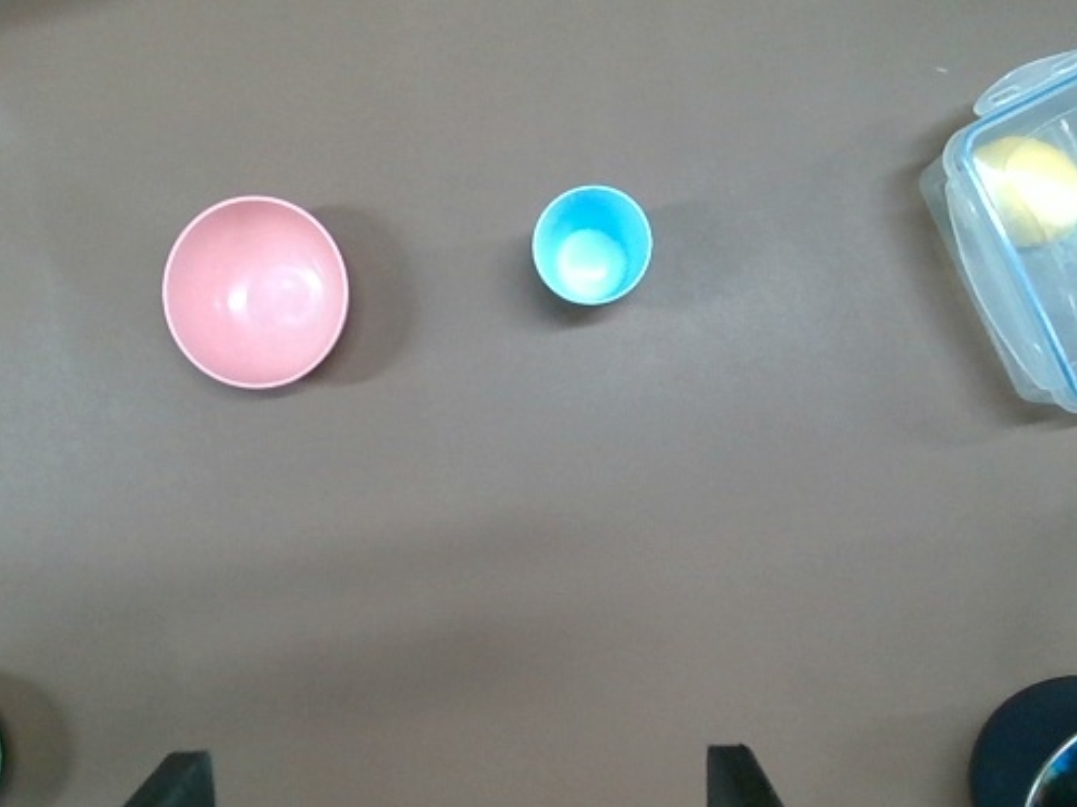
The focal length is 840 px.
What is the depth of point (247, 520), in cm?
65.1
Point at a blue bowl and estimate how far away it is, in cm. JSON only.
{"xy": [593, 243], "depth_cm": 59.7}
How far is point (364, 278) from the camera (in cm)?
63.0
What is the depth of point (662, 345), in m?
0.61
